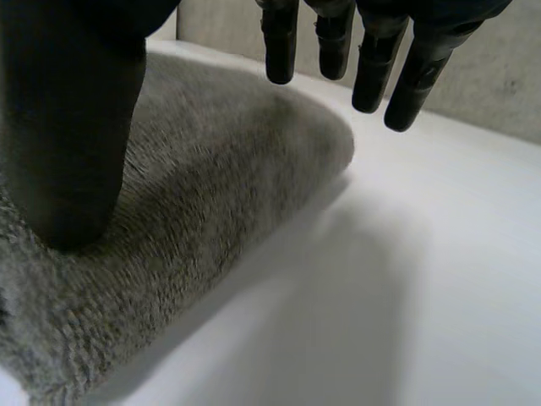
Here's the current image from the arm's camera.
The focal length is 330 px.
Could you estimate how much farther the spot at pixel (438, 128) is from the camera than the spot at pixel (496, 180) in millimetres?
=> 111 mm
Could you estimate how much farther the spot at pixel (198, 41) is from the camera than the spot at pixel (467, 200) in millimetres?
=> 490 mm
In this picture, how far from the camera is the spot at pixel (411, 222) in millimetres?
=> 337 mm
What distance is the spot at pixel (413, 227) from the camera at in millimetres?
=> 330 mm
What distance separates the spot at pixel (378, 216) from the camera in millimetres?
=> 336 mm
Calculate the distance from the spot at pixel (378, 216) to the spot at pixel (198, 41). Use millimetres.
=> 747 mm
